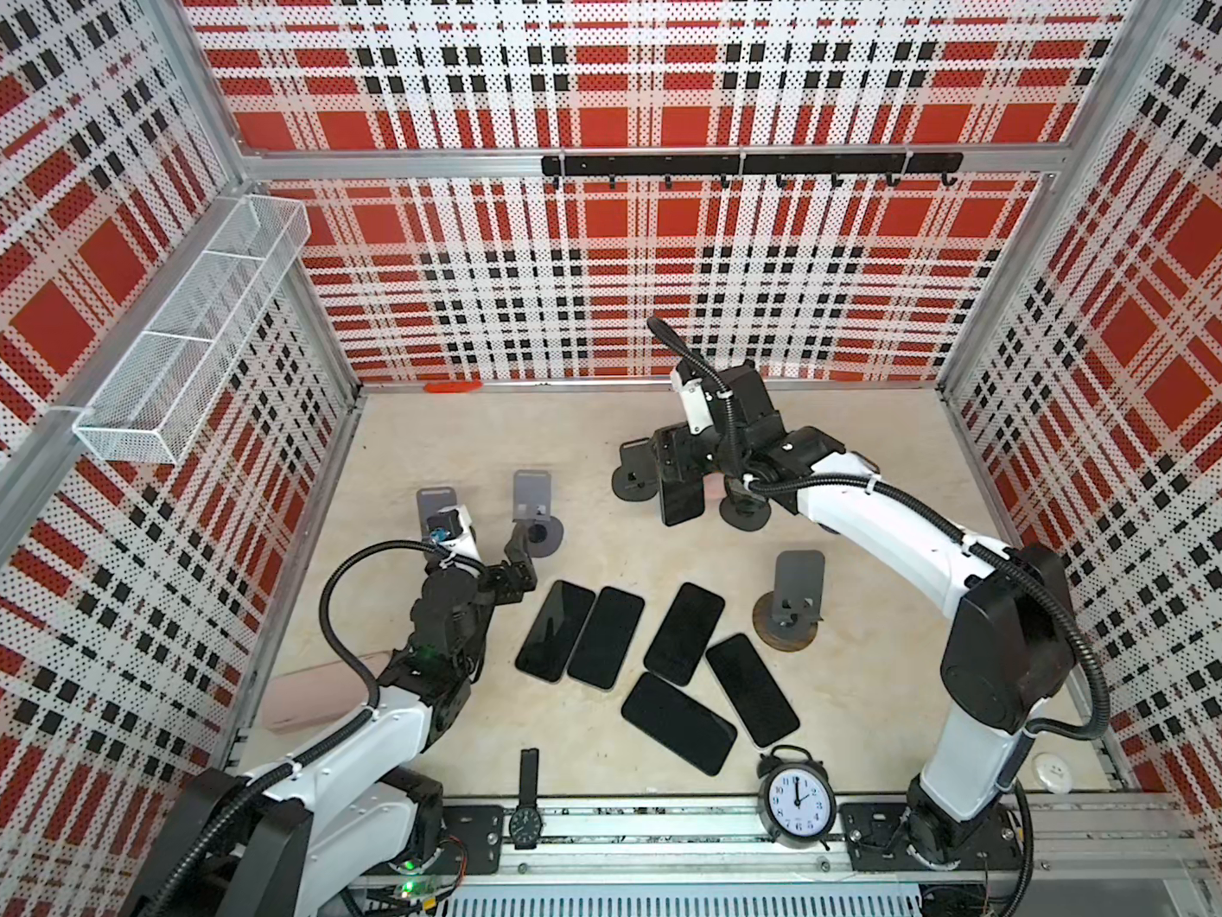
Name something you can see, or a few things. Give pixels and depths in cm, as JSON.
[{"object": "black hook rail", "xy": [610, 167], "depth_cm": 90.4}, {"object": "wooden base phone stand", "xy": [788, 617], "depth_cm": 87.1}, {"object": "black wristwatch", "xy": [526, 821], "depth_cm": 76.0}, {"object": "white wire basket", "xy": [149, 405], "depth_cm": 69.5}, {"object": "white round puck", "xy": [1049, 768], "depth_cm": 79.3}, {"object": "black alarm clock", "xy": [795, 798], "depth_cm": 75.6}]
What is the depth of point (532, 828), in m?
0.753
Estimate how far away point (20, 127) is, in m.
0.599
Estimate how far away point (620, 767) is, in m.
0.809
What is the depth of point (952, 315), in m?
1.154
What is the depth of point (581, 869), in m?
0.742
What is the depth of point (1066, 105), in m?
0.873
